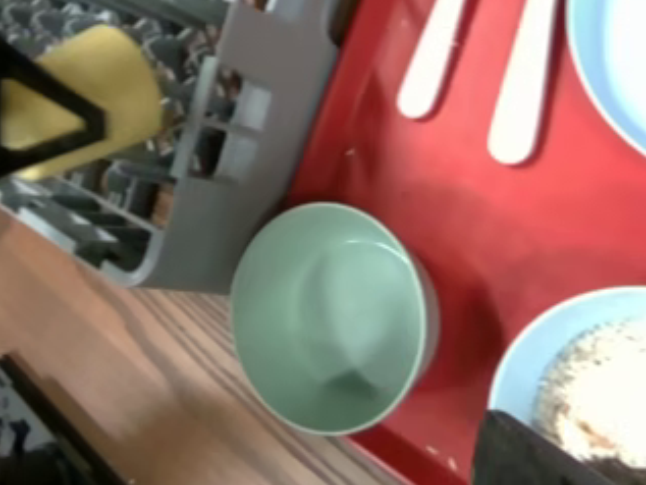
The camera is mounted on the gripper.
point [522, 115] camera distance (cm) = 33.9
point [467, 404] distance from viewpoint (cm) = 35.4
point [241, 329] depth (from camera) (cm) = 37.7
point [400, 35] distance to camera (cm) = 38.3
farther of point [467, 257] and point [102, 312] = point [102, 312]
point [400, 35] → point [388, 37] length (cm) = 0.8
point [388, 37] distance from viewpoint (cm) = 38.8
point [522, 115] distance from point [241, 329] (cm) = 18.7
